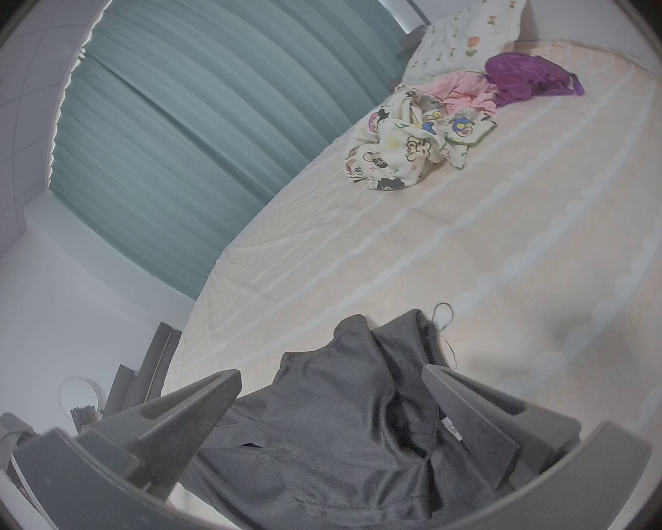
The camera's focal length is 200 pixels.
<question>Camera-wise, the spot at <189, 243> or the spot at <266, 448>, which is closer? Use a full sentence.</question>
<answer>Looking at the spot at <189, 243> and the spot at <266, 448>, what sits nearer the lens is the spot at <266, 448>.</answer>
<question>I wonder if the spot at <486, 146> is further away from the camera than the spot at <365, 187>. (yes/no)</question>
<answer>No.</answer>
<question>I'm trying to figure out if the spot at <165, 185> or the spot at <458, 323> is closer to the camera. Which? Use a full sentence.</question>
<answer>Of the spot at <165, 185> and the spot at <458, 323>, nearest the camera position is the spot at <458, 323>.</answer>
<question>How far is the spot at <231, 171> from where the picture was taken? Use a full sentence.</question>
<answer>Seen from the camera, the spot at <231, 171> lies at a depth of 1.367 metres.</answer>
